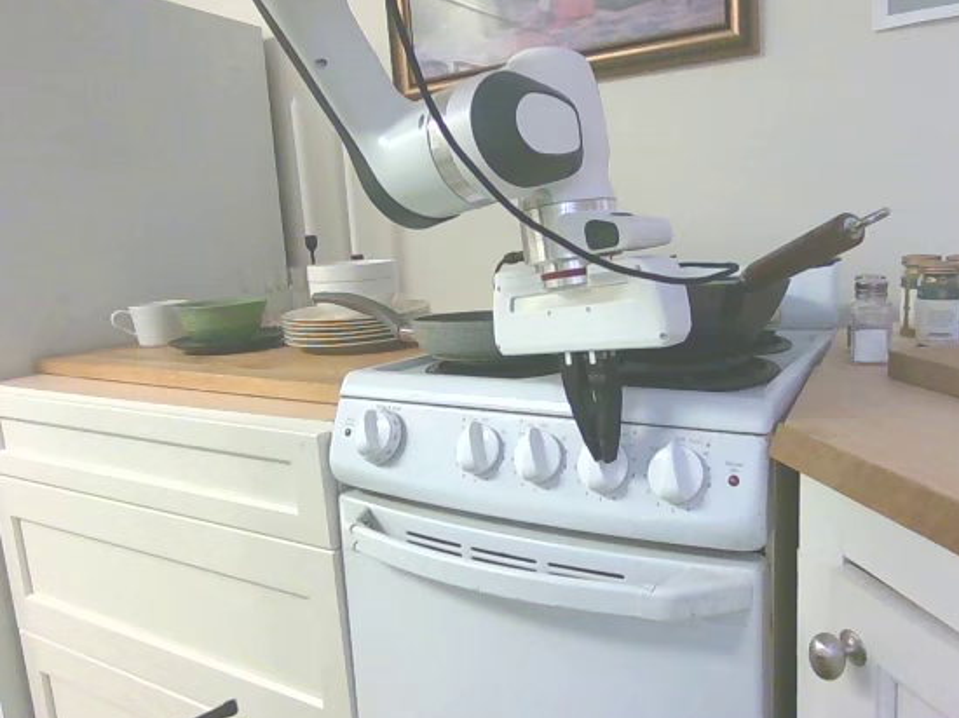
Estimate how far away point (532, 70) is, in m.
0.535
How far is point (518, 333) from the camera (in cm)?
63.9
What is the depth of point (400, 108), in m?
0.553
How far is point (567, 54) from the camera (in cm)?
56.4
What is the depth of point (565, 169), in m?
0.527
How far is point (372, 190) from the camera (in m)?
0.558
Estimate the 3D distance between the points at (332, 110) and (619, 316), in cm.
27.5
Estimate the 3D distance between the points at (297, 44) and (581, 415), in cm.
36.7
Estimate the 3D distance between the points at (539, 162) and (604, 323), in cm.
14.5
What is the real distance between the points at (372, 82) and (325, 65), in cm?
4.2
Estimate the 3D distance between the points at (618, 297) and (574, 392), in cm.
10.3
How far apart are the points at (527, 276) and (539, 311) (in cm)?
3.4
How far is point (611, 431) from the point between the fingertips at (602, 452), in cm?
2.3
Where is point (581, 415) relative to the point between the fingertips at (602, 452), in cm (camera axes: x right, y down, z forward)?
-1.9, -3.3, -0.4
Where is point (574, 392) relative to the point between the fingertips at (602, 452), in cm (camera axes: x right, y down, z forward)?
-2.5, -5.2, -0.1
